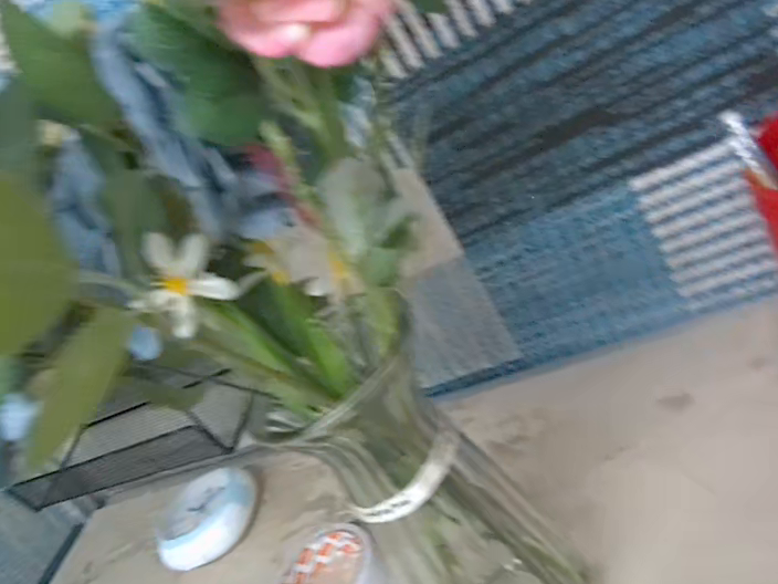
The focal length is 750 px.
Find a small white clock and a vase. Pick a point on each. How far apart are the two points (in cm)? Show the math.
Small white clock: at (206, 514), depth ≈ 71.9 cm
Vase: at (460, 567), depth ≈ 39.0 cm
Gap across the image ≈ 20.1 cm
Depth gap = 71.9 − 39.0 = 32.9 cm
Straight-line distance = √(gap across the image² + depth gap²) = √(20.1² + 32.9²) = 38.6 cm
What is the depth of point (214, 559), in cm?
71.0
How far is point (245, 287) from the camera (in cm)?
30.9
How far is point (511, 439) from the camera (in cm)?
59.4
